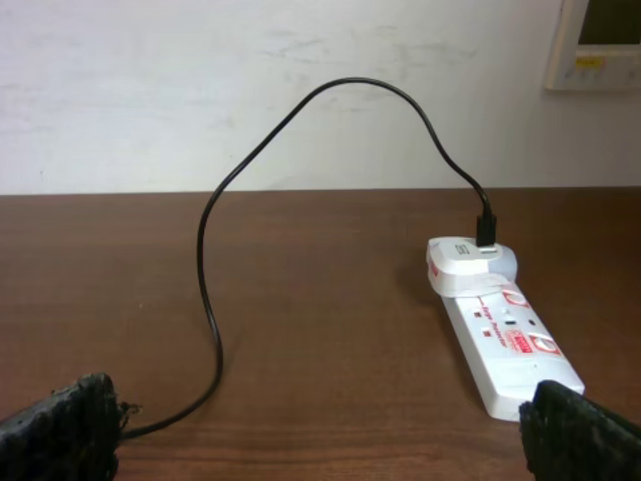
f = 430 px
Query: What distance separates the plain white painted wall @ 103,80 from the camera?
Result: 542 mm
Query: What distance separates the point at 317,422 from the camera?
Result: 288 mm
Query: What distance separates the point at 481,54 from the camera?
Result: 545 mm
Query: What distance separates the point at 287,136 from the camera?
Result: 588 mm
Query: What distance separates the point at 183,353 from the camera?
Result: 344 mm
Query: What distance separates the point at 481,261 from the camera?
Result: 357 mm
